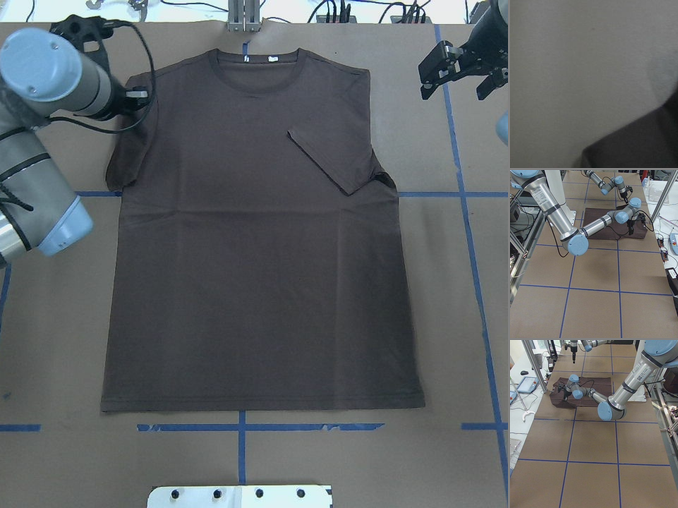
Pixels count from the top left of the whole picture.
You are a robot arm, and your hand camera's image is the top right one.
1. I want to know how far the surface at 594,105 is from the camera.
A. 45.4 centimetres B. 21.9 centimetres C. 93.8 centimetres D. 10.6 centimetres
B
2. what depth is the surface at 617,23 at
A. 105.0 centimetres B. 51.8 centimetres C. 25.6 centimetres
C
3. How far away from the viewer does the surface at 552,117 sit?
A. 5.0 centimetres B. 13.0 centimetres C. 8.0 centimetres D. 21.0 centimetres
D
